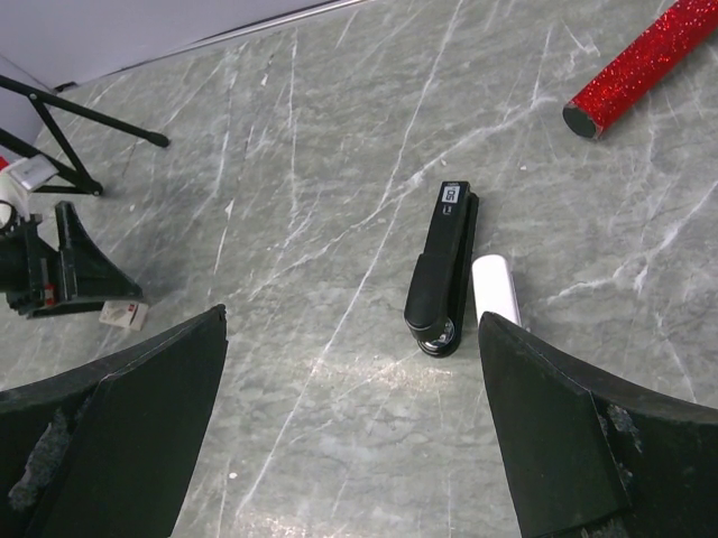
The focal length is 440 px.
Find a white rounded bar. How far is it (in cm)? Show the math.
Pixel: (494, 289)
Edge pixels: (473, 293), (513, 289)
Span in the image = √((513 - 473)² + (293 - 289)²) = 40 px
Physical span ≈ 2.9 cm
Depth = focal length · physical span / span in the image = 440 · 2.9 / 40 = 31.9 cm
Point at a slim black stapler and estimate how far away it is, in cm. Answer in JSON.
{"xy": [443, 270], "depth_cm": 34.1}
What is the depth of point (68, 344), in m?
0.554
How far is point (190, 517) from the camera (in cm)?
40.3
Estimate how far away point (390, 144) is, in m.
0.474
